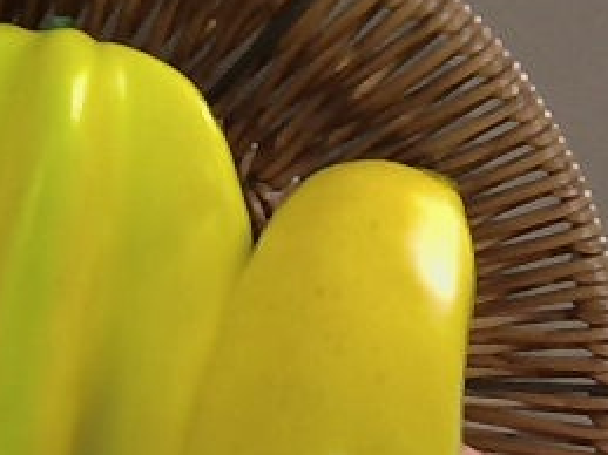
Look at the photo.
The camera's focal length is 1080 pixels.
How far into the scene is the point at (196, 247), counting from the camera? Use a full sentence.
The point at (196, 247) sits 6 in from the camera.

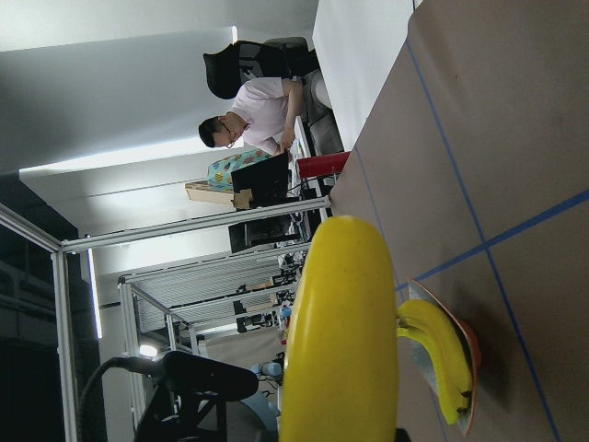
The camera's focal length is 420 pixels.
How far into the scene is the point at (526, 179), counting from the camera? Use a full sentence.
The point at (526, 179) sits 21 in from the camera.

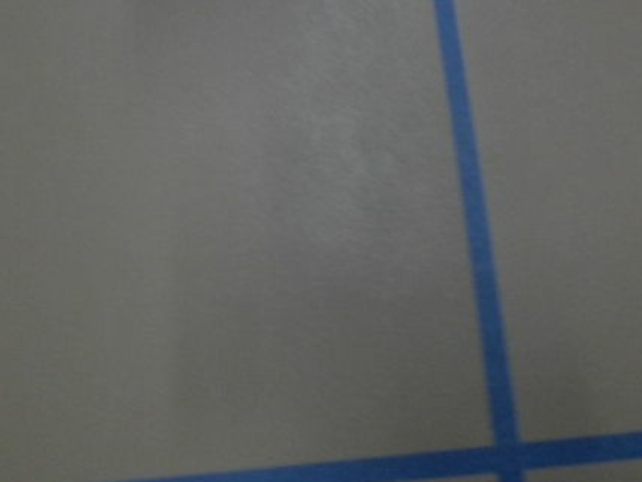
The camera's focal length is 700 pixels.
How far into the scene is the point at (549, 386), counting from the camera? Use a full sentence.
The point at (549, 386) sits 11 in from the camera.

